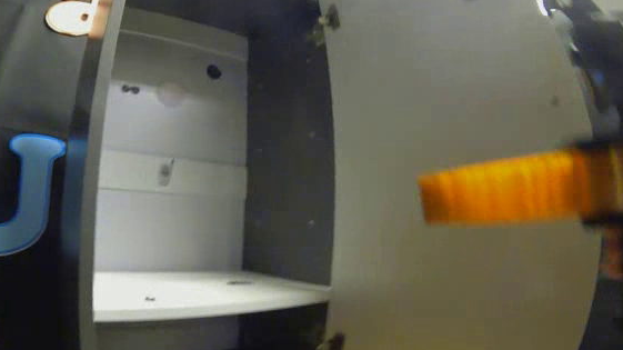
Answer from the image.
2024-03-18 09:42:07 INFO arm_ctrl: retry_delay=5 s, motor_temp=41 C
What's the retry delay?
The retry delay is 5 s.
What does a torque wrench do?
It tightens a bolt or nut to a set torque.
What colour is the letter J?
Blue.
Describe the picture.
An open cabinet with a pale interior and a white shelf is seen up close, with its door swung to the right, a blurry orange gripper finger in front of it and a blue letter J at the left.
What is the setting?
In front of an open cabinet.
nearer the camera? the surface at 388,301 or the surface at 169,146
the surface at 388,301
